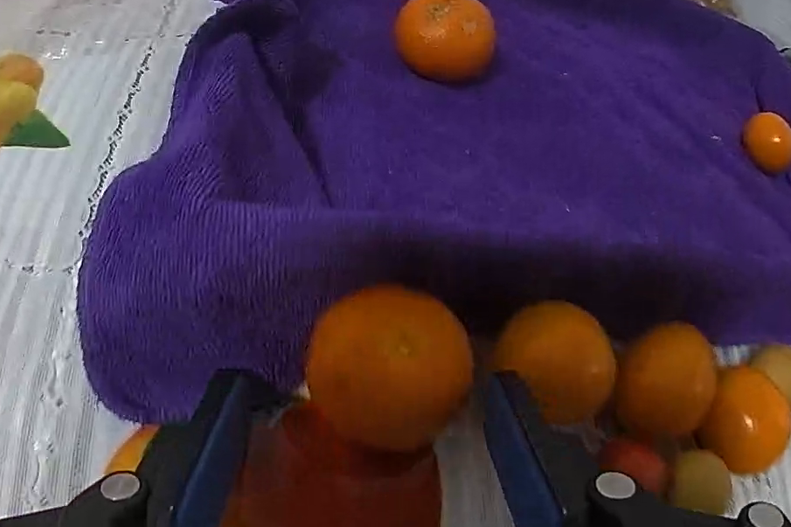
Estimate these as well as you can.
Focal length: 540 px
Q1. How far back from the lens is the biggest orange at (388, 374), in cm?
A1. 11.1

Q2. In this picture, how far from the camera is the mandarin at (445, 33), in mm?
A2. 192

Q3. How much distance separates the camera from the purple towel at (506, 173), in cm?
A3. 18.6

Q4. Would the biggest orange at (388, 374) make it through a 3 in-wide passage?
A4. yes

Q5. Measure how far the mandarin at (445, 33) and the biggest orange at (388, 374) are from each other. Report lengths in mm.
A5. 136

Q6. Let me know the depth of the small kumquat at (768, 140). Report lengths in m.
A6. 0.214

